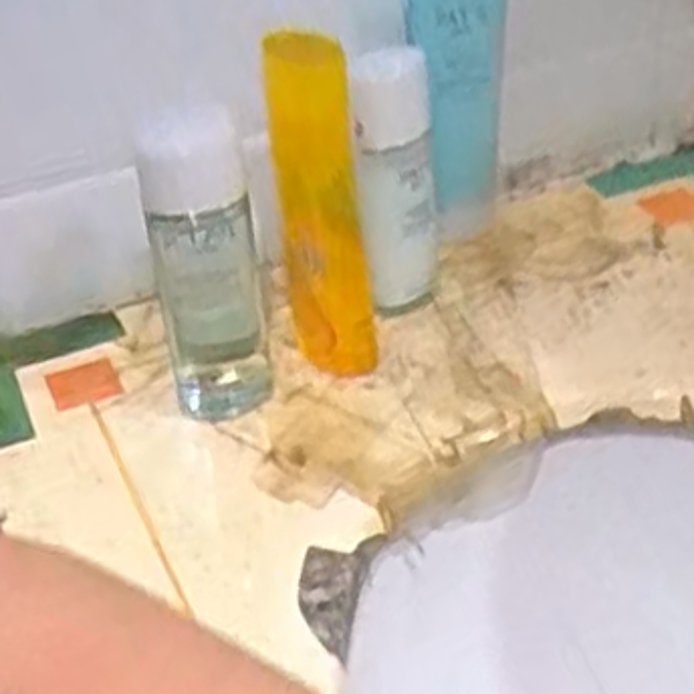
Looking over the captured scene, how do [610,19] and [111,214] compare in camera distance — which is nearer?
[111,214]

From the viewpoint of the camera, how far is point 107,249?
0.78 m

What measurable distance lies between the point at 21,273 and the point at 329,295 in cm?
22.1

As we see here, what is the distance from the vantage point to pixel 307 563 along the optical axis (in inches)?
22.27

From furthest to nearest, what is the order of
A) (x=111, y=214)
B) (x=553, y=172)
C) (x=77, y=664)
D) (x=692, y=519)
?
(x=553, y=172) → (x=111, y=214) → (x=692, y=519) → (x=77, y=664)

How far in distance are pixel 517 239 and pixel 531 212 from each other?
1.21 inches

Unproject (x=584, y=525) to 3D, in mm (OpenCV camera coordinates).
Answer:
(124, 93, 668)

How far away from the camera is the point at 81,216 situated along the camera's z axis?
73.4 centimetres

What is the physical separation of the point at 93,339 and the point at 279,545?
0.19 m

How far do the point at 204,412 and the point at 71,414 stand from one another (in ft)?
0.24

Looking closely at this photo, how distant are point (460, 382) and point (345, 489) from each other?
0.10 meters

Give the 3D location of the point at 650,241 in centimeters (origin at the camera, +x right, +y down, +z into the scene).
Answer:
(18.2, -6.3, 77.1)

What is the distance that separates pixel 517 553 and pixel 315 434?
0.13 meters

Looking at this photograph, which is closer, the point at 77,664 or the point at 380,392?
the point at 77,664

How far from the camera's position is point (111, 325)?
715mm

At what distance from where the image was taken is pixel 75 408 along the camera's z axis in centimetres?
67.9

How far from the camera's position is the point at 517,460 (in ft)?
2.15

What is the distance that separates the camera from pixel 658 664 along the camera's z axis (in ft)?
2.21

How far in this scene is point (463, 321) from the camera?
71.4cm

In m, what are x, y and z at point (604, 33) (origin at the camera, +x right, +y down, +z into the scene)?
(0.169, -0.207, 0.852)

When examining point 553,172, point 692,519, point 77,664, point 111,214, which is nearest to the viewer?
point 77,664

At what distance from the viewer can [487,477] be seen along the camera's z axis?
2.141 ft

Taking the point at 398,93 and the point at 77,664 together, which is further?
the point at 398,93
